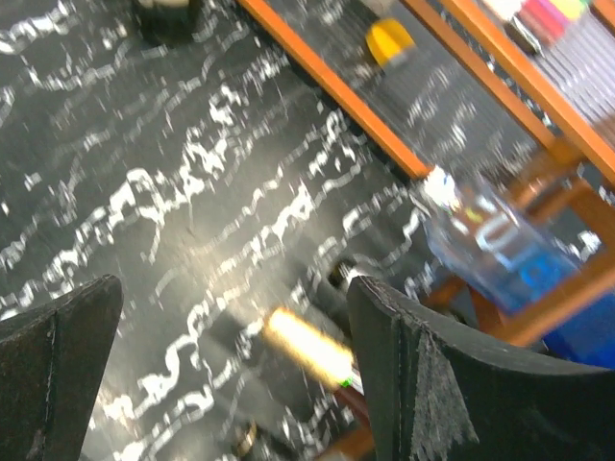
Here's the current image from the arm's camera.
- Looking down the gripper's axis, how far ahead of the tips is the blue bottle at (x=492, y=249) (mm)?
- About 99 millimeters.
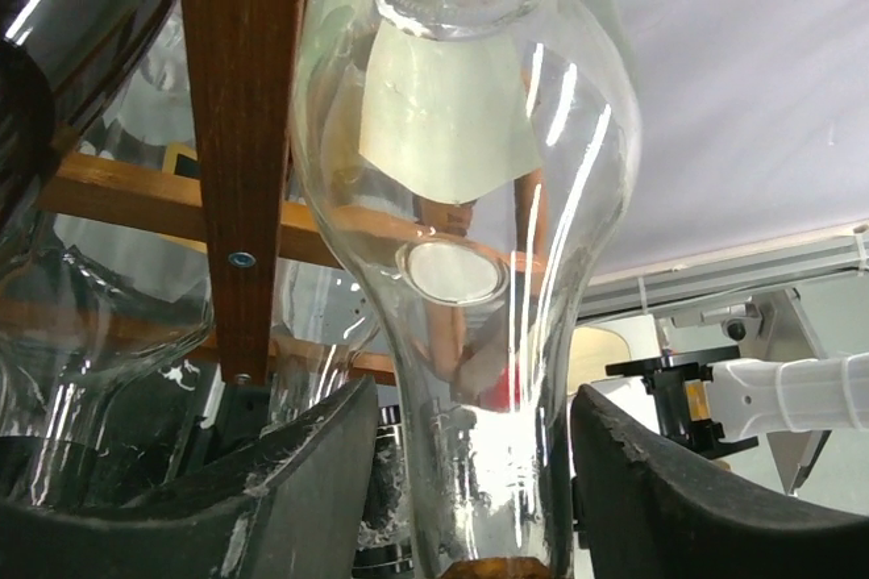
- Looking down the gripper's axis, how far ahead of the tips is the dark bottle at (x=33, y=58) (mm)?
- About 39 millimeters.
